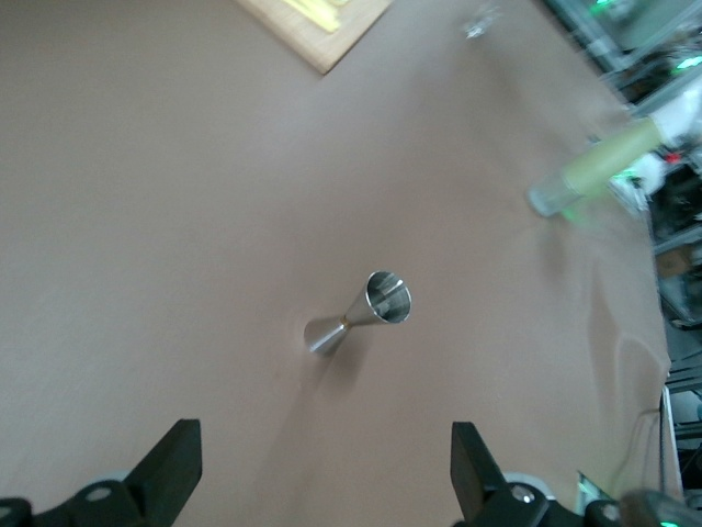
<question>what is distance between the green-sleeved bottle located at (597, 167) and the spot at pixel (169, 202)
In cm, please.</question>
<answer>70.0</answer>
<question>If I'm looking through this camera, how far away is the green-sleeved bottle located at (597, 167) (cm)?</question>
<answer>74.1</answer>
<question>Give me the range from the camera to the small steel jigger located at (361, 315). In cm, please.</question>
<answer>36.7</answer>
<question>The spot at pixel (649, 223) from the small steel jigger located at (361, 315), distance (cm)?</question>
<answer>120.3</answer>
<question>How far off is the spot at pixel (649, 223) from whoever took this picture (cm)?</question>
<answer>121.0</answer>
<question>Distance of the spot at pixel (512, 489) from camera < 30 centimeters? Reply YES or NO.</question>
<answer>YES</answer>
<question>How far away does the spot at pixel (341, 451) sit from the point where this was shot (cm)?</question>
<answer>39.6</answer>
